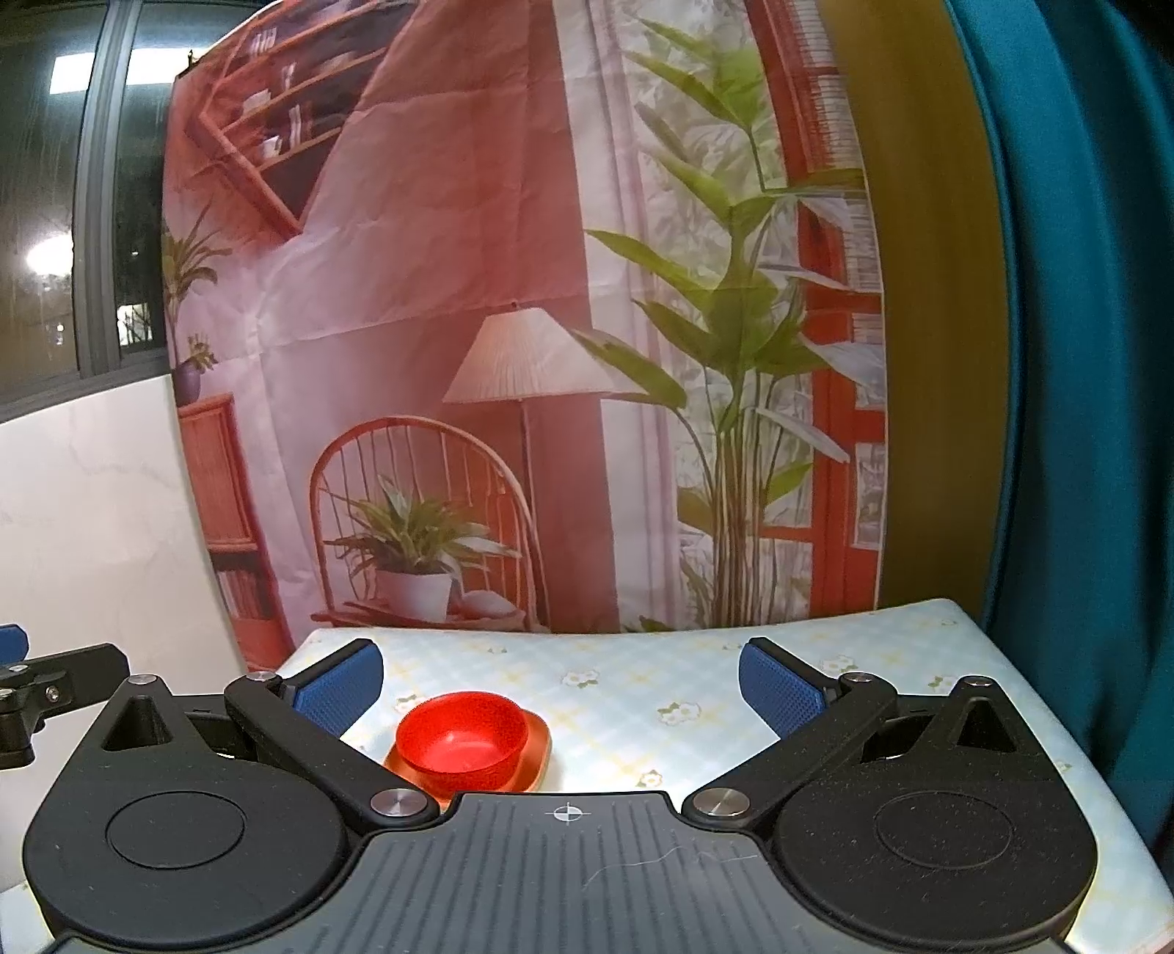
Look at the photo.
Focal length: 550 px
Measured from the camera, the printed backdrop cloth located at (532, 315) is 0.691 m away.
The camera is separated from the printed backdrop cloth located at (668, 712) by 0.539 m.
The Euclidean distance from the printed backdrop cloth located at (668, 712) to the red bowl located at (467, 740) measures 0.208 m.
